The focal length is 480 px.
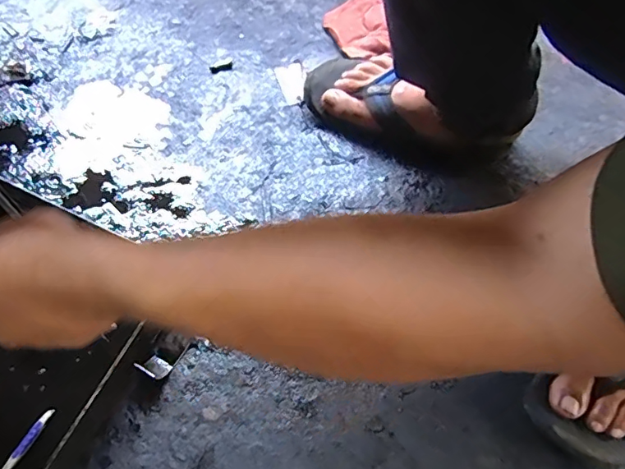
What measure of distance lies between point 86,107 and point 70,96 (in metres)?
0.035

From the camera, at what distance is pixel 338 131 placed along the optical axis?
65.6 cm

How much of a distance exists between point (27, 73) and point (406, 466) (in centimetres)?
70.0

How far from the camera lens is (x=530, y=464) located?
0.454 meters

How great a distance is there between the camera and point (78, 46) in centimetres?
70.3

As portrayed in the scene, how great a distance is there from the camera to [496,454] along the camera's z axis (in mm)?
458

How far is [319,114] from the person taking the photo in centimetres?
65.6

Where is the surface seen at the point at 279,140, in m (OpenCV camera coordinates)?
(-0.047, -0.118, 0.641)

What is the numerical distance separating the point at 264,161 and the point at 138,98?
0.676 ft

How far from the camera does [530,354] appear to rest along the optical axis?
0.660 ft

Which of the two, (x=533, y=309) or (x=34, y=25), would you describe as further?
(x=34, y=25)

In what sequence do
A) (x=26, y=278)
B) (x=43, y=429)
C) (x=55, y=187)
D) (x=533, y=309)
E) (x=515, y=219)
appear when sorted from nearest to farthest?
(x=533, y=309)
(x=515, y=219)
(x=26, y=278)
(x=43, y=429)
(x=55, y=187)

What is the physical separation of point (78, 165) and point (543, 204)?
55.2 cm

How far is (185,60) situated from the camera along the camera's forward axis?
703mm

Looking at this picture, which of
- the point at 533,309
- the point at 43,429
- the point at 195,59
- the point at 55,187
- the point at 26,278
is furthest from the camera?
the point at 195,59

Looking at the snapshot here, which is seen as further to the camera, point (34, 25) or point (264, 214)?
point (34, 25)

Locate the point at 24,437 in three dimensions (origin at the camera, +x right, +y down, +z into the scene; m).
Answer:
(-0.274, 0.192, 0.410)

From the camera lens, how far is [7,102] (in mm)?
643

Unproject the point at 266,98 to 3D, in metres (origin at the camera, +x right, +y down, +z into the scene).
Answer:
(-0.068, -0.181, 0.676)

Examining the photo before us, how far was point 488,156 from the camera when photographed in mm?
650

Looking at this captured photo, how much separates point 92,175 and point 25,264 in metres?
0.378

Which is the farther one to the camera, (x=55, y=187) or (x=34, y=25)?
(x=34, y=25)

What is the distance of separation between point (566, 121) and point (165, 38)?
1.835 feet
